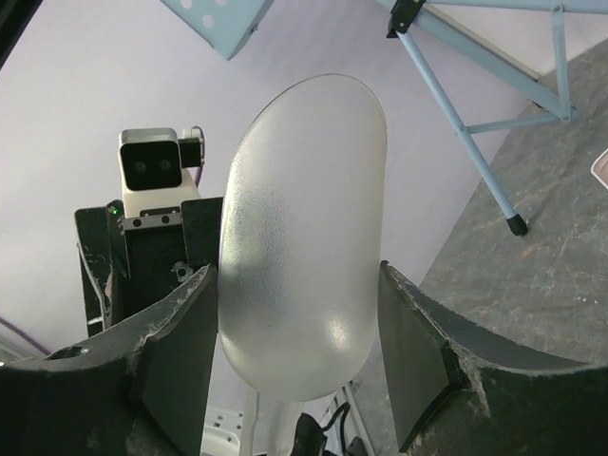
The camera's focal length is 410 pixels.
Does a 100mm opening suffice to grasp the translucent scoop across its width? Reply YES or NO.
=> YES
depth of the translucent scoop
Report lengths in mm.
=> 137
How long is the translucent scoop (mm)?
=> 110
